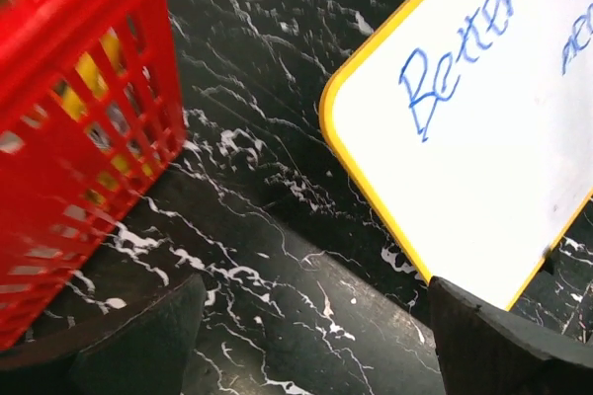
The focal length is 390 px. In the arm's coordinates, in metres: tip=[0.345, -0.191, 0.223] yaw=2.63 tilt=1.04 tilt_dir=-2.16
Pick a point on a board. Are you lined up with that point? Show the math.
Board: pixel (477, 118)
Where the gripper would land if lowered vertically: (283, 294)
Offset right in the picture: about 0.122 m
Offset up in the picture: about 0.118 m
Picture right, in the arm's axes = (cos(yaw), sin(yaw)) = (cos(2.63), sin(2.63)) = (-0.872, 0.490)
Picture up, in the arm's axes = (-sin(yaw), cos(yaw)) = (-0.490, -0.872)
Move = offset right * picture right + offset up * picture up = 0.122 * (-0.872, 0.490) + 0.118 * (-0.490, -0.872) = (-0.164, -0.043) m
New position = tip + move = (0.345, -0.191) + (-0.164, -0.043) = (0.181, -0.234) m
Distance to move = sqrt((-0.164)^2 + (-0.043)^2) = 0.170 m
Lined up (within 0.02 m)? 0.170 >= 0.02, so no
